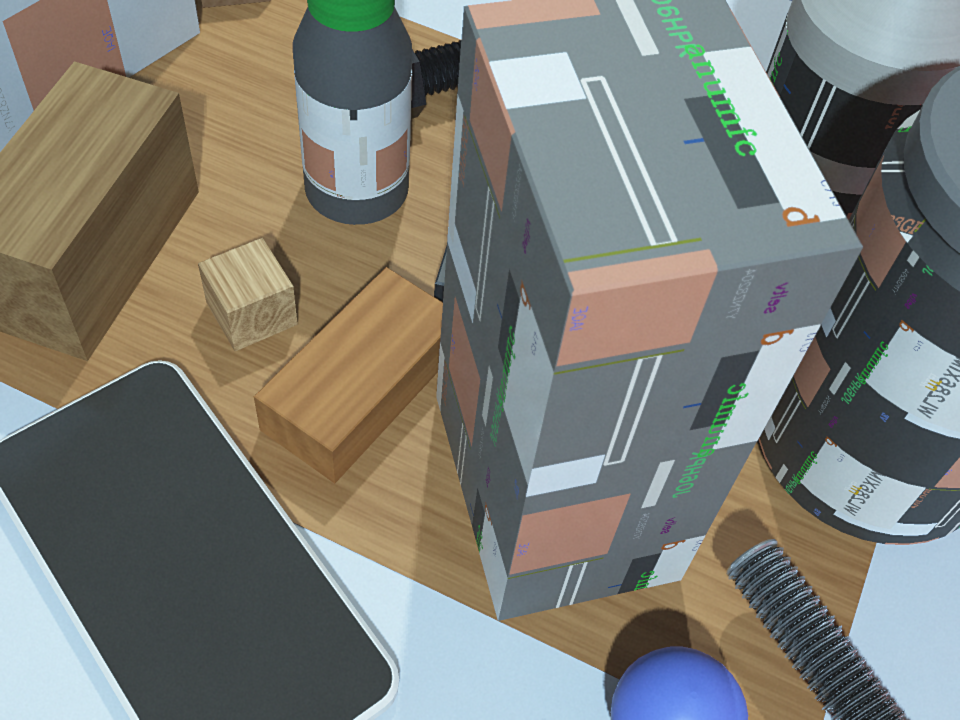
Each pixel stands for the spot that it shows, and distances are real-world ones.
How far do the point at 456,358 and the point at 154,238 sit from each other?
14.6 cm

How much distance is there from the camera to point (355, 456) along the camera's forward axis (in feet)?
1.293

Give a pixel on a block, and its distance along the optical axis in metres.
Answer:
[354, 375], 0.389 metres

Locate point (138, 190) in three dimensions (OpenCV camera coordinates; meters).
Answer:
(-0.123, -0.061, 0.410)

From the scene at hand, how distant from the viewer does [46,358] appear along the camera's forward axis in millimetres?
412

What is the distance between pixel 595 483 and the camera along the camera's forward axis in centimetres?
29.9

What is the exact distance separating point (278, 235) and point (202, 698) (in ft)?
0.613

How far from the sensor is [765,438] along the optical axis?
1.314 feet

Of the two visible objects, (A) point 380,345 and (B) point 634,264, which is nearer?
(B) point 634,264

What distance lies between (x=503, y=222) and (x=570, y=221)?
0.037 metres

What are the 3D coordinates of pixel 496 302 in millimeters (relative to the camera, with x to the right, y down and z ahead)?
(4, -15, 289)

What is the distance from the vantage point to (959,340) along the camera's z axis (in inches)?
11.76

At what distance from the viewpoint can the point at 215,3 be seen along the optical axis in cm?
52.1

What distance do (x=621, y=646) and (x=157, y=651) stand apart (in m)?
0.145

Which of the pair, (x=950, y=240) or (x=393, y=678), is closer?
(x=950, y=240)

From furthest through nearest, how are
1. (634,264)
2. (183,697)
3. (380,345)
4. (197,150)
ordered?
(197,150) > (380,345) > (183,697) > (634,264)

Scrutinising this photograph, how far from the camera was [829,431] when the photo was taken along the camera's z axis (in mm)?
359

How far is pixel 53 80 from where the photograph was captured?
46.1 cm
